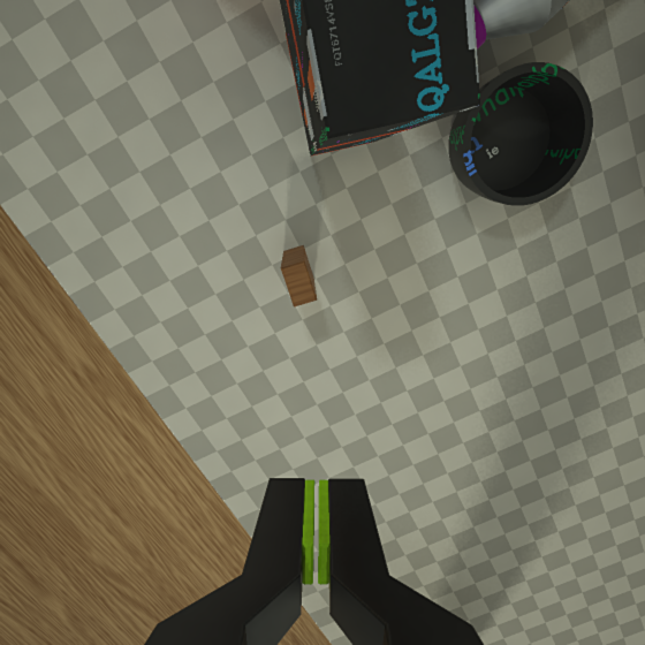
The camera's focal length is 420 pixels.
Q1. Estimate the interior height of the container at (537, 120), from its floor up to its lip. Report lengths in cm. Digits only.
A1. 3.1

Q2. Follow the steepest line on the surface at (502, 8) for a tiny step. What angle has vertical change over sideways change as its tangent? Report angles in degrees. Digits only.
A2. 42

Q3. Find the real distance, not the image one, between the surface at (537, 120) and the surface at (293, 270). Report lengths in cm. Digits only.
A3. 18.2

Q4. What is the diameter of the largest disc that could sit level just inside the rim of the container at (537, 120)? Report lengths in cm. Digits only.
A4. 6.5

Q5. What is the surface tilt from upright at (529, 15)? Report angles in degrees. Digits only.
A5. 29

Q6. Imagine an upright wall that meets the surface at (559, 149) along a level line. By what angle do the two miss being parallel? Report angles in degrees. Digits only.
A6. 6

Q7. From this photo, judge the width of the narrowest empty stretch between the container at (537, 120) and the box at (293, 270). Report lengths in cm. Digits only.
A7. 10.6

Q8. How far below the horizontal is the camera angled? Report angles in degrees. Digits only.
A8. 70

